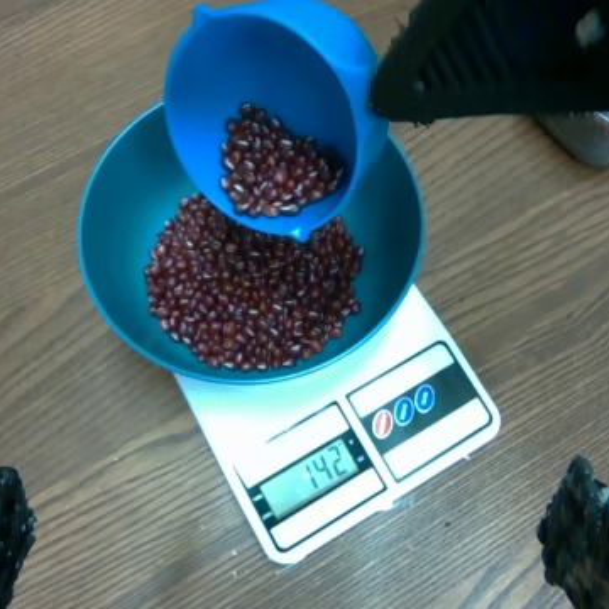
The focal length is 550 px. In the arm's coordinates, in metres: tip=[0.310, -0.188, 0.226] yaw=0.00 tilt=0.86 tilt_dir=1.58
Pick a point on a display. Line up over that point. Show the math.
Display: pixel (310, 471)
Where the gripper would land: (298, 526)
Gap right in the picture ≈ 0.007 m
Gap up in the picture ≈ 0.029 m
Picture right, in the arm's axes = (cos(yaw), sin(yaw)) = (cos(0.00), sin(0.00)) = (1.000, 0.000)
Picture up, in the arm's axes = (-sin(yaw), cos(yaw)) = (0.000, 1.000)
Move = gap right * picture right + gap up * picture up = 0.007 * (1.000, 0.000) + 0.029 * (0.000, 1.000) = (0.007, 0.029) m
Target = tip + move = (0.310, -0.188) + (0.007, 0.029) = (0.317, -0.159) m
Distance to move = sqrt(0.007^2 + 0.029^2) = 0.030 m
Lined up before the move (within 0.02 m)? 0.030 >= 0.02, so no
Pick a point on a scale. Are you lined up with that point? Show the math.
Scale: pixel (433, 398)
Where the gripper would land: (298, 526)
Gap right in the picture ≈ 0.077 m
Gap up in the picture ≈ 0.069 m
Picture right, in the arm's axes = (cos(yaw), sin(yaw)) = (cos(0.00), sin(0.00)) = (1.000, 0.000)
Picture up, in the arm's axes = (-sin(yaw), cos(yaw)) = (0.000, 1.000)
Move = gap right * picture right + gap up * picture up = 0.077 * (1.000, 0.000) + 0.069 * (0.000, 1.000) = (0.077, 0.069) m
Target = tip + move = (0.310, -0.188) + (0.077, 0.069) = (0.387, -0.119) m
Distance to move = sqrt(0.077^2 + 0.069^2) = 0.103 m
Lined up (within 0.02 m)? 0.103 >= 0.02, so no
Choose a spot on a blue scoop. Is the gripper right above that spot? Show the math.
Blue scoop: pixel (269, 117)
Where the gripper would land: (298, 526)
Gap right in the picture ≈ -0.012 m
Gap up in the picture ≈ 0.157 m
Picture right, in the arm's axes = (cos(yaw), sin(yaw)) = (cos(0.00), sin(0.00)) = (1.000, 0.000)
Picture up, in the arm's axes = (-sin(yaw), cos(yaw)) = (0.000, 1.000)
Move = gap right * picture right + gap up * picture up = -0.012 * (1.000, 0.000) + 0.157 * (0.000, 1.000) = (-0.012, 0.157) m
Target = tip + move = (0.310, -0.188) + (-0.012, 0.157) = (0.298, -0.031) m
Distance to move = sqrt((-0.012)^2 + 0.157^2) = 0.157 m
Lined up (within 0.02 m)? 0.157 >= 0.02, so no
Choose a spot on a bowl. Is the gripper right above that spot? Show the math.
Bowl: pixel (120, 254)
Where the gripper would land: (298, 526)
Gap right in the picture ≈ -0.096 m
Gap up in the picture ≈ 0.134 m
Picture right, in the arm's axes = (cos(yaw), sin(yaw)) = (cos(0.00), sin(0.00)) = (1.000, 0.000)
Picture up, in the arm's axes = (-sin(yaw), cos(yaw)) = (0.000, 1.000)
Move = gap right * picture right + gap up * picture up = -0.096 * (1.000, 0.000) + 0.134 * (0.000, 1.000) = (-0.096, 0.134) m
Target = tip + move = (0.310, -0.188) + (-0.096, 0.134) = (0.214, -0.054) m
Distance to move = sqrt((-0.096)^2 + 0.134^2) = 0.165 m
Lined up (within 0.02 m)? 0.165 >= 0.02, so no
